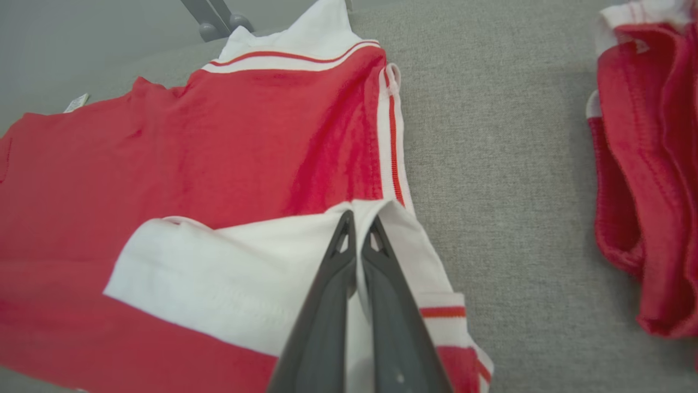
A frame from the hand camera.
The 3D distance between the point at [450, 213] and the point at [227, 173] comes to 5.6 inches.
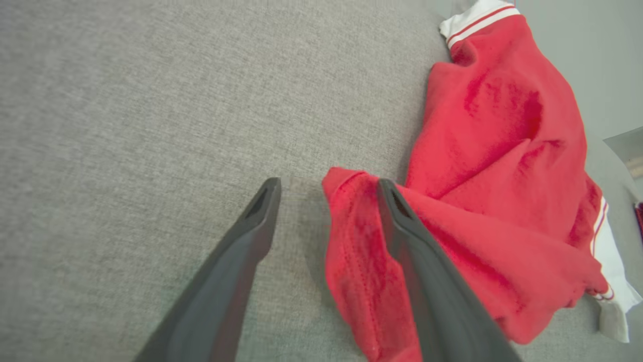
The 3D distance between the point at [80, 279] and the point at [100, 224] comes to 0.9 inches.
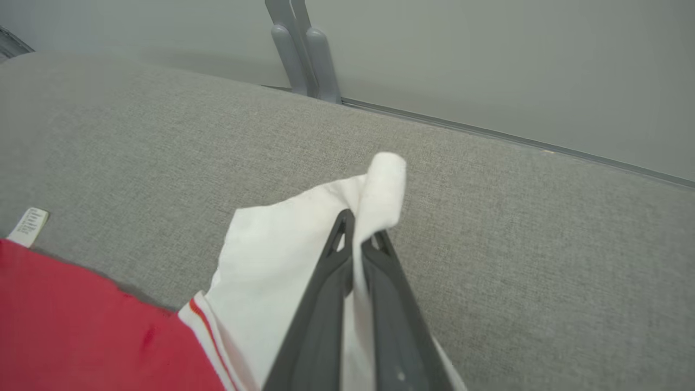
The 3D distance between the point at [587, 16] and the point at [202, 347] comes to 19.4 inches.
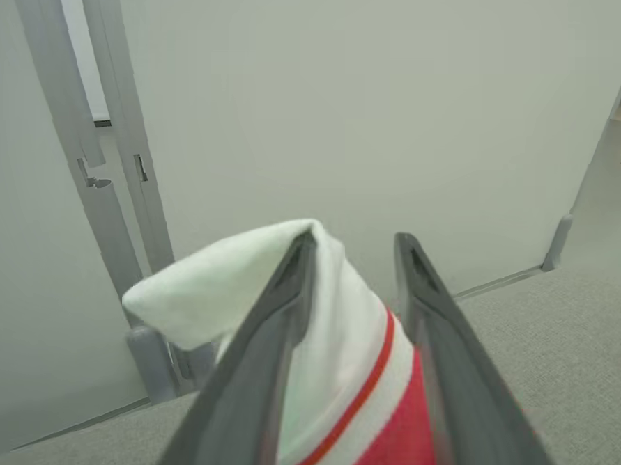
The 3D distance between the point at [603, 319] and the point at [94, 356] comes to 27.4 inches.
